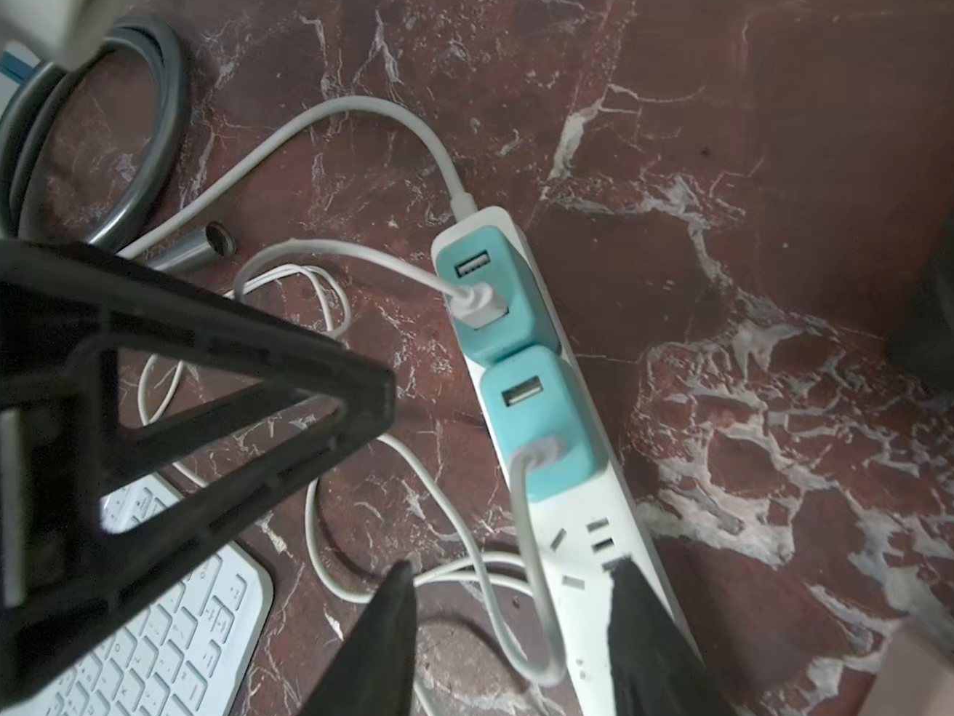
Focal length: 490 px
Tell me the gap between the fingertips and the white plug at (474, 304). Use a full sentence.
The white plug at (474, 304) lies roughly 0.075 m from the fingertips.

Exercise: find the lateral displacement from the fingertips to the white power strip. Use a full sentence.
To line the gripper up with the white power strip, it needs to move 0.029 m to the right.

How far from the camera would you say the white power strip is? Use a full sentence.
The camera sees the white power strip at a depth of 0.176 m.

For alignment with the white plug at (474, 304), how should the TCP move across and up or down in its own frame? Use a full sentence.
To line the gripper up with the white plug at (474, 304) in its own frame, it should move 0.011 m to the left and 0.021 m up.

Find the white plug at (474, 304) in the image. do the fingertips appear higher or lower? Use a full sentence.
In the image, the fingertips appear lower than the white plug at (474, 304).

